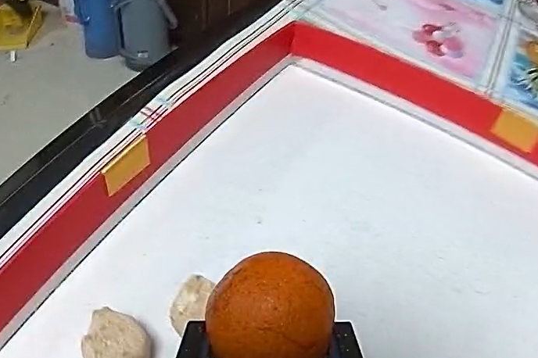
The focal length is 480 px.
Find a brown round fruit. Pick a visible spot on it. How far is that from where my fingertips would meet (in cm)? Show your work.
Where the fingertips would meet: pixel (268, 336), depth ≈ 13.1 cm
Brown round fruit: pixel (272, 308), depth ≈ 10.1 cm
Ahead = object depth − fingertip depth = 10.1 − 13.1 = -3.0 cm
Right of the fingertips ≈ 0.1 cm
Down from the fingertips ≈ -1.4 cm
Straight-line distance = √(ahead² + right² + down²) = √((-3.0)² + 0.1² + (-1.4)²) = 3.3 cm
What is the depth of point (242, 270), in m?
0.112
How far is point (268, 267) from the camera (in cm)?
11.1
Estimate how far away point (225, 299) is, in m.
0.105
